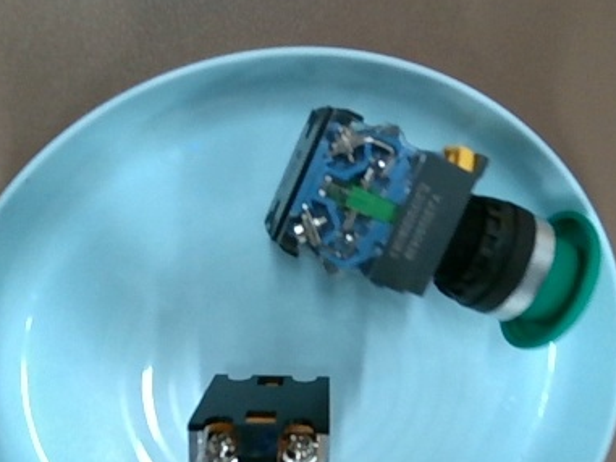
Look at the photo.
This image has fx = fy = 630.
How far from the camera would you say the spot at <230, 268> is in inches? 7 in
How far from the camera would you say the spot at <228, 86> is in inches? 6 in
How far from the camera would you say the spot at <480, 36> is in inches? 7 in
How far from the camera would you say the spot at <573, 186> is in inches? 6 in
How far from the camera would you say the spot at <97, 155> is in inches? 6 in
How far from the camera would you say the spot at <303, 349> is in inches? 7 in
